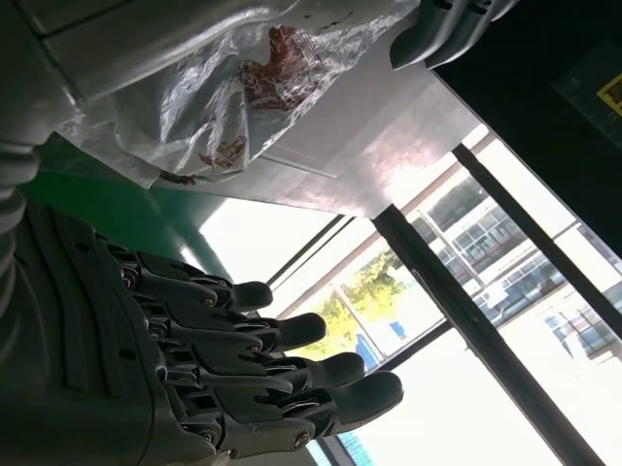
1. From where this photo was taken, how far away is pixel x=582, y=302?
2.49 m
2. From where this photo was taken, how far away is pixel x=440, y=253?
2.89 m
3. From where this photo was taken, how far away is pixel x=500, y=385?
2.61 m
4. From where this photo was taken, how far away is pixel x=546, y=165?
0.34 m
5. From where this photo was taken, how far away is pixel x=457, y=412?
2.71 m
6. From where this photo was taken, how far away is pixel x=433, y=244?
2.93 m
